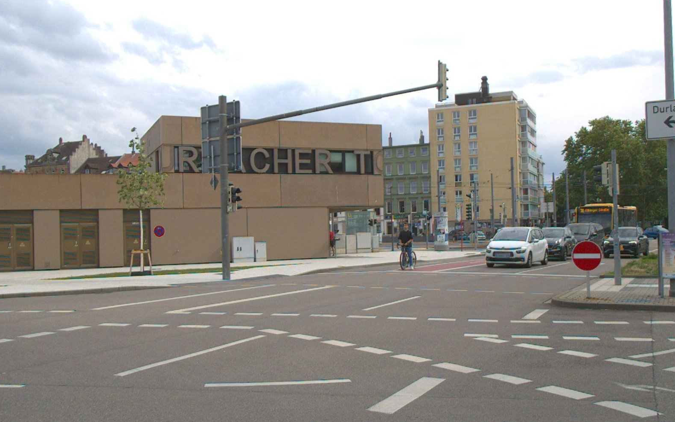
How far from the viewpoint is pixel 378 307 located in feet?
44.8

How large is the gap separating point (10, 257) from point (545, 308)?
92.9 ft

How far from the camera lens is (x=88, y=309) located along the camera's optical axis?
13.8 m

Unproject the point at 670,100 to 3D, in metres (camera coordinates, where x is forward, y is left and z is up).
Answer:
(13.95, -6.77, 2.14)

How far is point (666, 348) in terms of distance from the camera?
871 cm

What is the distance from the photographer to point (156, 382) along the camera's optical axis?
699 centimetres

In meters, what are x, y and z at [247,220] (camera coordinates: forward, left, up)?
(38.00, 4.96, -0.49)

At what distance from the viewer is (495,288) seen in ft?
58.3

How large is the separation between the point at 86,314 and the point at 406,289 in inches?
319

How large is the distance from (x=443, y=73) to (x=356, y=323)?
38.8ft

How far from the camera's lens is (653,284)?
58.0 ft

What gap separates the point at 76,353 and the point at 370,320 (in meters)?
4.80

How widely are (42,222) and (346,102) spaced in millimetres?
19238

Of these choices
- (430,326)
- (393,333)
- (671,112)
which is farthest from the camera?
(671,112)

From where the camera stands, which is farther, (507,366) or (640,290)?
(640,290)

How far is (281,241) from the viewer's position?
38.7m

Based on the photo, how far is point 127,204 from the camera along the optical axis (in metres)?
35.5

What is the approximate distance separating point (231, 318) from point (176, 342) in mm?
2645

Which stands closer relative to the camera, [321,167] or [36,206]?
[36,206]

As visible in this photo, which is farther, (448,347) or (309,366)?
(448,347)

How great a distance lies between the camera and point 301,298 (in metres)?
15.5

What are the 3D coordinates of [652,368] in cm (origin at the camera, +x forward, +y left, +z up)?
(751, -346, -164)

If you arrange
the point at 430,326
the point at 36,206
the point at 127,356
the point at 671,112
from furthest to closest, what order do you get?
1. the point at 36,206
2. the point at 671,112
3. the point at 430,326
4. the point at 127,356
